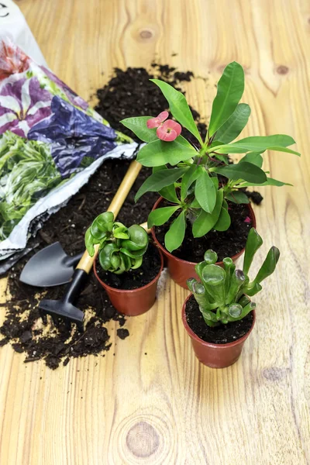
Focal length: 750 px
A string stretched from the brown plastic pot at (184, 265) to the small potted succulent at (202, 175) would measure 0.11 m.
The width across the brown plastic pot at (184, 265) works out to 0.10 m.
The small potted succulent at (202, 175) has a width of 0.13 m.
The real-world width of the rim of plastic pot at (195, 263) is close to 0.10 m.
